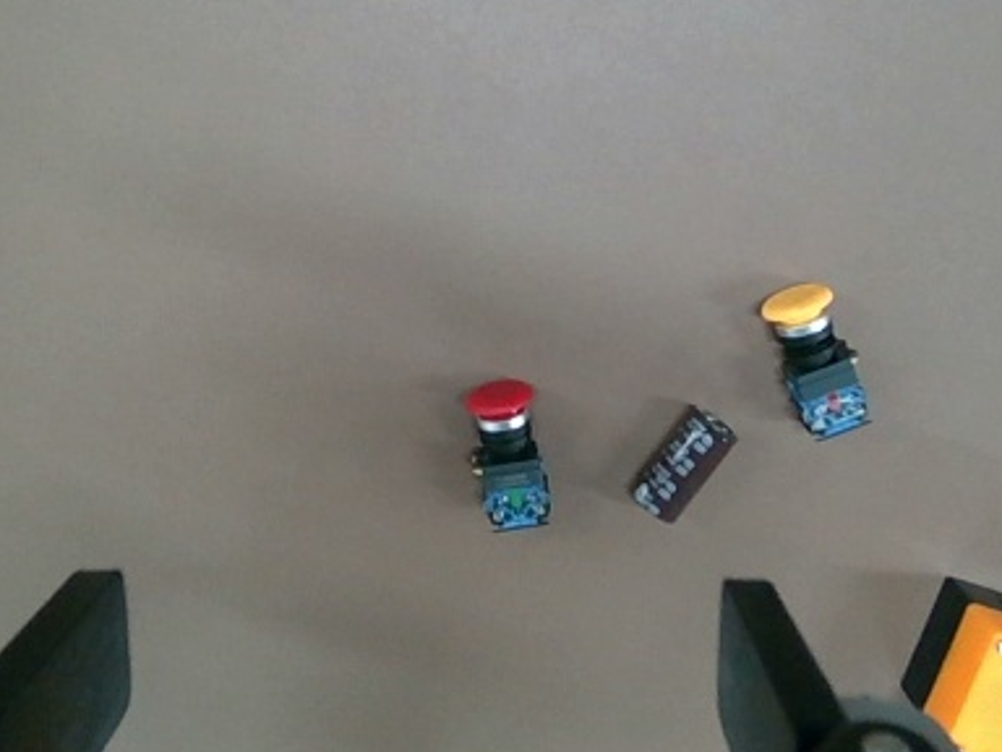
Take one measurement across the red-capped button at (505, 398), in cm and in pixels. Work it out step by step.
Physical size ≈ 3.7 cm
Opposite edges: (467, 408), (532, 392)
Size in the image = √((532 − 467)² + (408 − 392)²) = 67 px
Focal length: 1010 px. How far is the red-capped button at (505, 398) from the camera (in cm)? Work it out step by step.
Depth = focal length × physical size / size in the image = 1010 × 3.7 / 67 = 55.8 cm
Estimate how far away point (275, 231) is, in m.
0.563
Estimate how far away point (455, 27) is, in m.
0.545
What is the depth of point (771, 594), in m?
0.141
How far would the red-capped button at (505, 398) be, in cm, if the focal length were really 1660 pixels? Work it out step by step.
Depth = focal length × physical size / size in the image = 1660 × 3.7 / 67 = 91.7 cm
